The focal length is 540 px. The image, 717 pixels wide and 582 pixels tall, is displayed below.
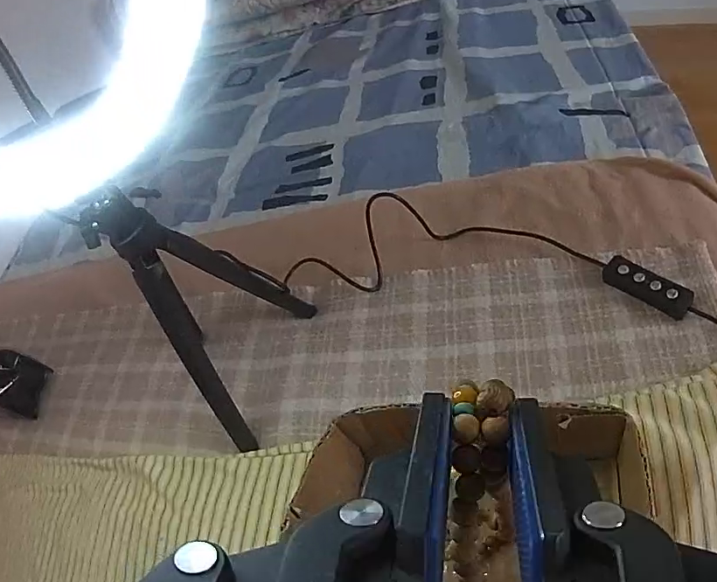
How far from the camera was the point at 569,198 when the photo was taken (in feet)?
1.414

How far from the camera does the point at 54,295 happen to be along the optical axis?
23.79 inches

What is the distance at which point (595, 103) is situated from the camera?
1.777 feet

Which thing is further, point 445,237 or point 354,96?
point 354,96

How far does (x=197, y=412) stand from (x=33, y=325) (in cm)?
32.5

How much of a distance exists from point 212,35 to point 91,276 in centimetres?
64.0

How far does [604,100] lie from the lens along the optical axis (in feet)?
1.770

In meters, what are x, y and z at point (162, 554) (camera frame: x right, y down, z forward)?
(-0.149, 0.186, 0.337)

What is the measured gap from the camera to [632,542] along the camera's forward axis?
6.7cm

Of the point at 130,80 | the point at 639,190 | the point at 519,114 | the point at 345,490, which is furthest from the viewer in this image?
the point at 519,114

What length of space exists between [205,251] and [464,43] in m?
0.576

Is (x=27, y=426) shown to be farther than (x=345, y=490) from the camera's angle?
Yes

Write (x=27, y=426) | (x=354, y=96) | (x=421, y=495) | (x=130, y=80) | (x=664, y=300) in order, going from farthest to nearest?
(x=354, y=96), (x=27, y=426), (x=664, y=300), (x=130, y=80), (x=421, y=495)

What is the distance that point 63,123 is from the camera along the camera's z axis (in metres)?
0.235

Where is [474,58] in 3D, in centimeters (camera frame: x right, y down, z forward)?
(15.3, -32.6, 69.2)

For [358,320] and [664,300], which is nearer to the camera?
[664,300]

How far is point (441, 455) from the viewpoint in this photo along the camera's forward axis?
0.098 meters

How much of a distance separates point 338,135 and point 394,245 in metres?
0.258

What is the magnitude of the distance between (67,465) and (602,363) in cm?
44.9

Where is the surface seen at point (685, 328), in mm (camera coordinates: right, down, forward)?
(219, 28, 316)

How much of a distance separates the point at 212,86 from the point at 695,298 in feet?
2.852

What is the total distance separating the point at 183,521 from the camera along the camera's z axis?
350 millimetres

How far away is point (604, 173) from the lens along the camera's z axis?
44.2 cm
